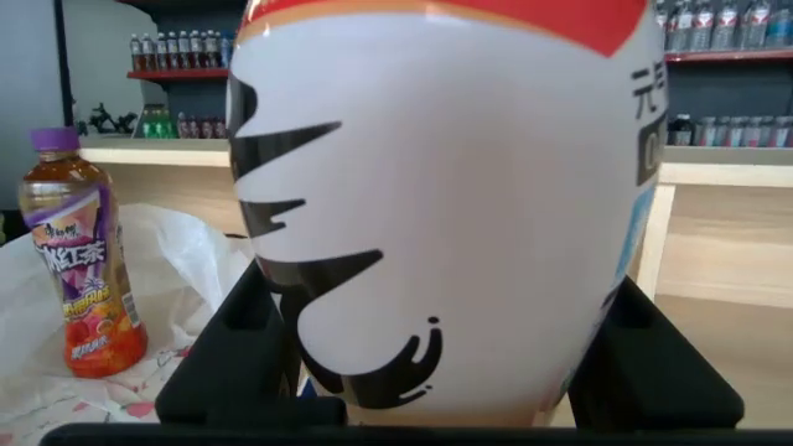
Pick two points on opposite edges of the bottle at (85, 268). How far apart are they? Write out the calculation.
Real size ≈ 21.5 cm
Edges: (47, 129), (115, 372)
Size in pixels = √((115 - 47)² + (372 - 129)²) = 252 px
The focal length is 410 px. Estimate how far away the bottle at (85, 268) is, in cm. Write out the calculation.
Depth = focal length × real size / size in pixels = 410 × 21.5 / 252 = 35.0 cm
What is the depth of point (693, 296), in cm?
46.8
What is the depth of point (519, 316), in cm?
6.4
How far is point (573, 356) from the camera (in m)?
0.073
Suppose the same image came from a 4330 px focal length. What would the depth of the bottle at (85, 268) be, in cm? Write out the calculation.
Depth = focal length × real size / size in pixels = 4330 × 21.5 / 252 = 369.4 cm
